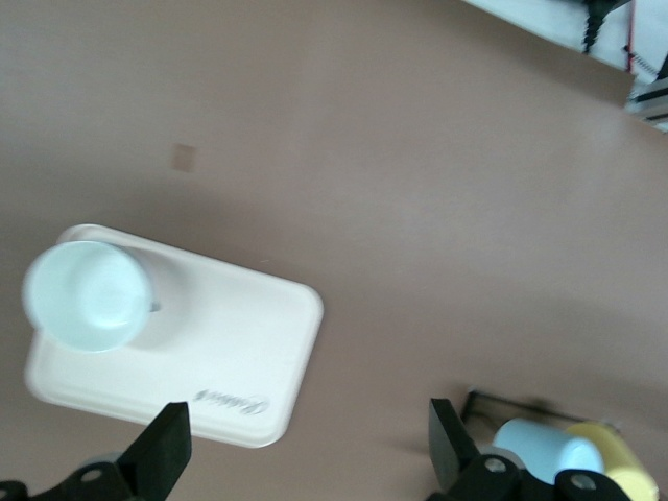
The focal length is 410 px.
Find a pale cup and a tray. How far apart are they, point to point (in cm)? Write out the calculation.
Pale cup: pixel (90, 294), depth ≈ 45.6 cm
Tray: pixel (229, 346), depth ≈ 49.8 cm
Difference in the image plane ≈ 16.2 cm
Depth difference = 49.8 − 45.6 = 4.2 cm
Distance = √(difference in the image plane² + depth difference²) = √(16.2² + 4.2²) = 16.7 cm
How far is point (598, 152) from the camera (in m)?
0.511
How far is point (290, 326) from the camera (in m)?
0.502
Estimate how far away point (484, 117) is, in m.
0.489
